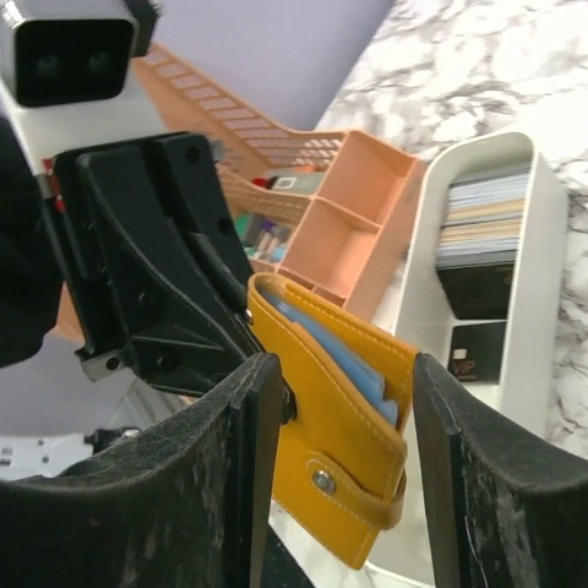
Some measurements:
(1) Quick one: depth of the black credit card at pixel [478, 339], in cm? Leave out the unit.
Solution: 44.7
(2) how much distance between gripper fingers and the card holder at pixel [337, 489]
Answer in cm. Leave out the unit.
Solution: 6.5
(3) Where's the black credit card at pixel [478, 339] relative to the claw, left or right?
Solution: right
